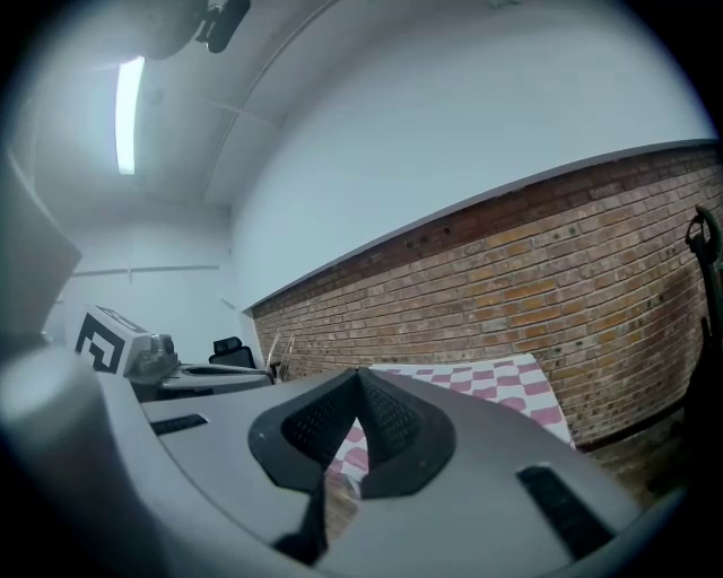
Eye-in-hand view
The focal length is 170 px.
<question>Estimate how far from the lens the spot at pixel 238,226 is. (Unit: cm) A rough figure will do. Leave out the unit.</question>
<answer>194</answer>
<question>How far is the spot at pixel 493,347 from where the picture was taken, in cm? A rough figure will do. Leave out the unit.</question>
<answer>62</answer>
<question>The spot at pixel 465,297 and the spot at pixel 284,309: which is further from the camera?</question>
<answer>spot at pixel 284,309</answer>
